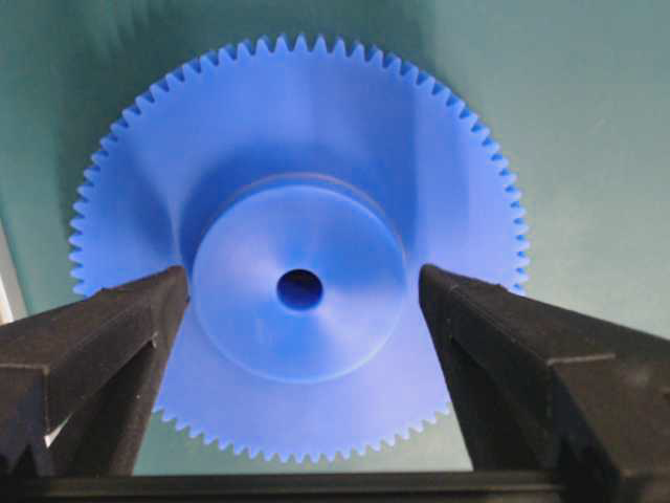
distance camera to the spot at pixel (x=536, y=195) (mm):
191
measured depth of the spot at pixel (x=496, y=205) (mm):
179
depth at the spot at pixel (x=87, y=200) (mm):
178
distance the spot at pixel (x=496, y=205) to the spot at pixel (x=140, y=62) (mm):
102
camera range to the spot at pixel (x=527, y=219) (mm):
193
camera range to the spot at pixel (x=21, y=230) (mm):
194
lens-to-spot at pixel (x=140, y=62) distance (mm):
176
camera-to-spot at pixel (x=422, y=130) distance (mm):
172
